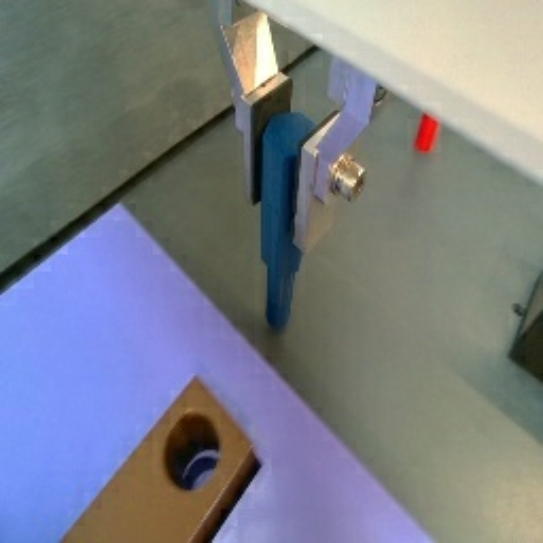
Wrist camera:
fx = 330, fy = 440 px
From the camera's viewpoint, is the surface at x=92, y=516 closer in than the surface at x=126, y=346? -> yes
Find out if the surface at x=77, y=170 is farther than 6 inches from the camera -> yes
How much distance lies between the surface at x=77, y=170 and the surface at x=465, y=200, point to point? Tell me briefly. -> Best guess: 11.9 inches.
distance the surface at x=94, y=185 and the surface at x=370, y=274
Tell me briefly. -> Estimated: 8.4 inches.
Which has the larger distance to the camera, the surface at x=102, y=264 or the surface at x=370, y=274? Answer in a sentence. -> The more distant is the surface at x=370, y=274.
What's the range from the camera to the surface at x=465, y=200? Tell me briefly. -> 10.3 inches, roughly.
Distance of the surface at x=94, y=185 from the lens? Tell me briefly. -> 10.1 inches from the camera.
